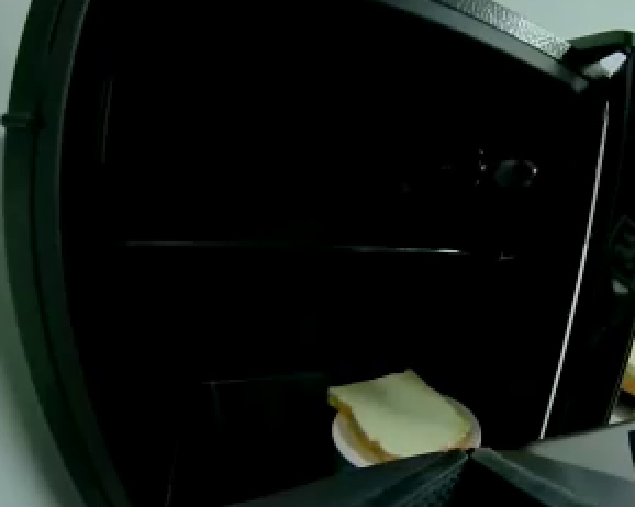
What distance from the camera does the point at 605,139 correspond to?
17.7 cm

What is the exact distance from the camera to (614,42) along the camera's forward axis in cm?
15.4

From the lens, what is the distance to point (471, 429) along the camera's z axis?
10.72 inches

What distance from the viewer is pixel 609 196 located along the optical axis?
17.5 centimetres

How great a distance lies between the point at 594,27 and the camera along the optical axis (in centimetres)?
75.3

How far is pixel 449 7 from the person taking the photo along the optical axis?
16.5 cm

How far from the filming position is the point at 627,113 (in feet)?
0.523

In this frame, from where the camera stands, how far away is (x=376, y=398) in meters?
0.331

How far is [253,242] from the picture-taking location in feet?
0.739
